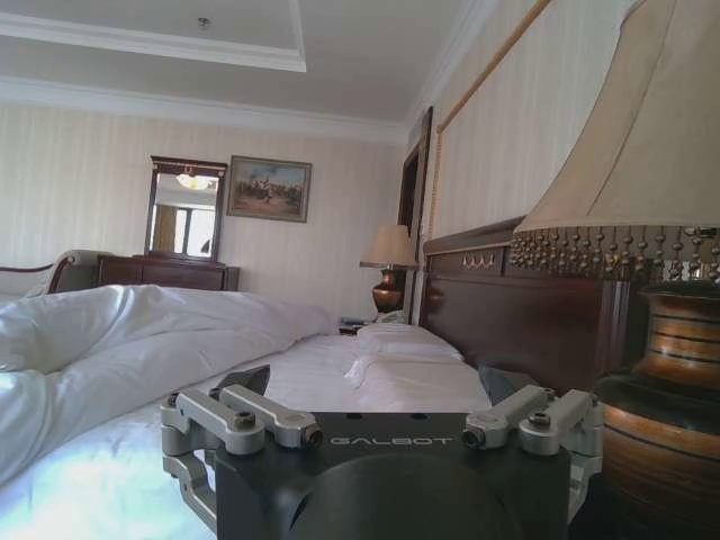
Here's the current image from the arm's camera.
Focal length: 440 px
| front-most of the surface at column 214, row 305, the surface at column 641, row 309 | the surface at column 641, row 309 |
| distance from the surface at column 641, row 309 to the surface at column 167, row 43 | 373 centimeters |
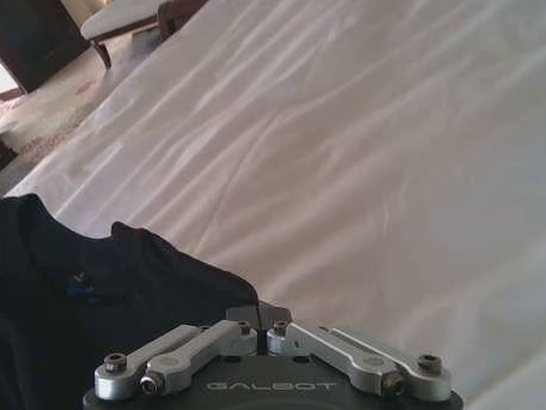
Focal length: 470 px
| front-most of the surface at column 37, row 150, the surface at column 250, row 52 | the surface at column 250, row 52 |
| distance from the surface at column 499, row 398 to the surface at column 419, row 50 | 41 centimeters |
